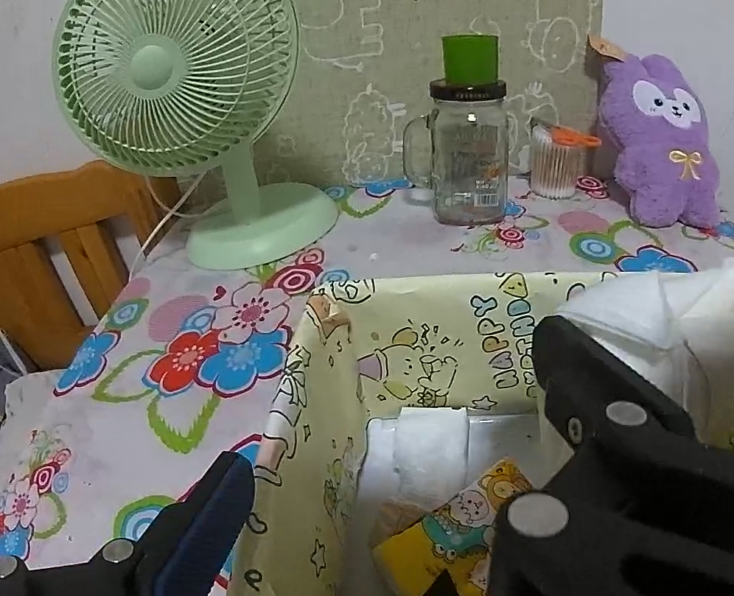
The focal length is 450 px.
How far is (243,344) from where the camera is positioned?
33.8 cm

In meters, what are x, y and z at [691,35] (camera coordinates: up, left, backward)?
(0.356, -0.401, -0.401)

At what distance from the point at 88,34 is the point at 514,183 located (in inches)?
18.96

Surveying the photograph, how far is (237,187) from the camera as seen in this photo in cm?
45.2

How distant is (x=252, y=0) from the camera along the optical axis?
0.273 m

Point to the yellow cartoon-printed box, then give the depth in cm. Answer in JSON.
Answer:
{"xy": [415, 334], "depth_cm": 20.6}

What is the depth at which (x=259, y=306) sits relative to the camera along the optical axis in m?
0.376

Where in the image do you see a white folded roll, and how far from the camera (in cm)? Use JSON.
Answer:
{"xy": [425, 444], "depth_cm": 21.4}

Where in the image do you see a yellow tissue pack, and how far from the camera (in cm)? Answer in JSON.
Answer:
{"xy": [452, 543], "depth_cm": 15.2}

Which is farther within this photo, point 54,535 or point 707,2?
point 707,2

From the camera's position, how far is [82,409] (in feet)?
0.985

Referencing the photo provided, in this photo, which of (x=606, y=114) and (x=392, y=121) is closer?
(x=606, y=114)

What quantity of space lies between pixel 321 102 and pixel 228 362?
13.71 inches

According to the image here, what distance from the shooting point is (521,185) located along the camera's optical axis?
0.515m

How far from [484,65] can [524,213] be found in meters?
0.166

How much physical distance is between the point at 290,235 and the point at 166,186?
24.3 cm

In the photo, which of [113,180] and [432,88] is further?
[113,180]

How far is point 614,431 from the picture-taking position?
5.9cm

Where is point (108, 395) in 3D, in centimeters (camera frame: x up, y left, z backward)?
(-7.1, 20.5, -31.0)

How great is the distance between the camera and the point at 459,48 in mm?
356
